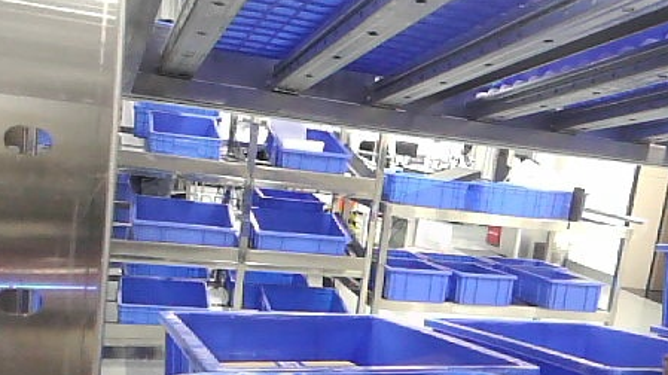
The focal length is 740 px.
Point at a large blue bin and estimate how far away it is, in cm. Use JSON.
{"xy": [301, 341], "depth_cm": 103.5}
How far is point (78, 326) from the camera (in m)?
0.25
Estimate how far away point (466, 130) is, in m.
1.14
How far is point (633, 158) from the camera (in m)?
1.24
